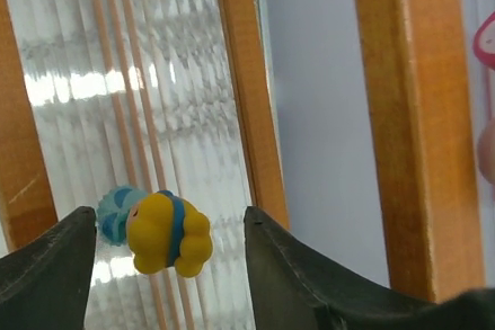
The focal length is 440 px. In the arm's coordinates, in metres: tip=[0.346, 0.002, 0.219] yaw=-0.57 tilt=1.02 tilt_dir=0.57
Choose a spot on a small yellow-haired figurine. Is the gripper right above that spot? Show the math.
Small yellow-haired figurine: at (167, 234)
Going straight down, the gripper lands at: (168, 217)
Offset right in the picture ~ 0.002 m
Offset up in the picture ~ -0.006 m
Picture right, in the arm's axes = (cos(yaw), sin(yaw)) = (cos(-0.57), sin(-0.57)) = (0.842, -0.540)
Picture up, in the arm's axes = (-sin(yaw), cos(yaw)) = (0.540, 0.842)
Move = offset right * picture right + offset up * picture up = 0.002 * (0.842, -0.540) + (-0.006) * (0.540, 0.842) = (-0.002, -0.006) m
Goal = tip + move = (0.346, 0.002) + (-0.002, -0.006) = (0.344, -0.004) m
Length of the move = sqrt((-0.002)**2 + (-0.006)**2) = 0.006 m
Lined up (within 0.02 m)? 0.006 < 0.02, so yes
